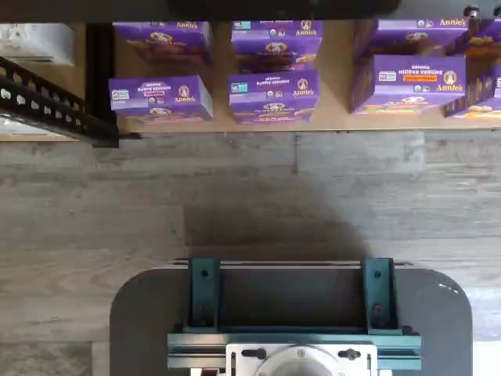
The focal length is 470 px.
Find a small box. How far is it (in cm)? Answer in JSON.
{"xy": [286, 95], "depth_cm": 72.5}
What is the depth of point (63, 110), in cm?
73.7
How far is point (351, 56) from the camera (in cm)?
93.2
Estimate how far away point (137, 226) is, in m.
1.024
